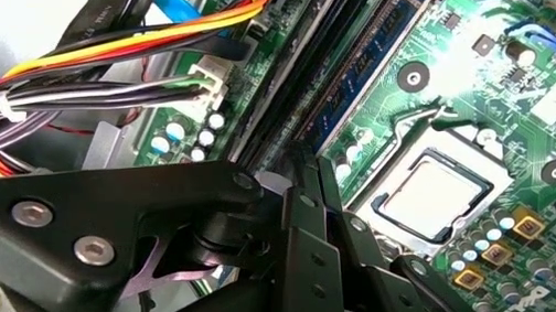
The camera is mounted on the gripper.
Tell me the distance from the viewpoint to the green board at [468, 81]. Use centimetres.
About 16.4 cm
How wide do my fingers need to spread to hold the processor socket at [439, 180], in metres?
About 0.054 m
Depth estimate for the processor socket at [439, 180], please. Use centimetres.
About 18.2 cm
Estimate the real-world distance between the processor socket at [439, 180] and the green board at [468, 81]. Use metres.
About 0.041 m
